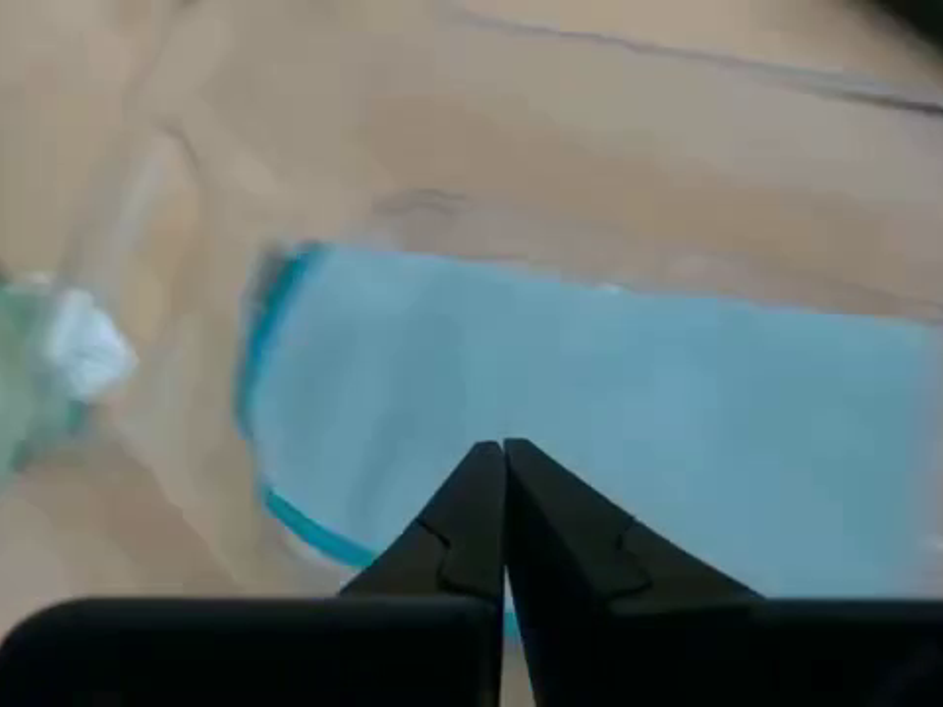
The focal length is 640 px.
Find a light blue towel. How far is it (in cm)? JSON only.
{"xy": [741, 413], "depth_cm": 18.6}
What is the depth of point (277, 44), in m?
0.264
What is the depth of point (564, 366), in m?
0.198
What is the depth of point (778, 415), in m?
0.185
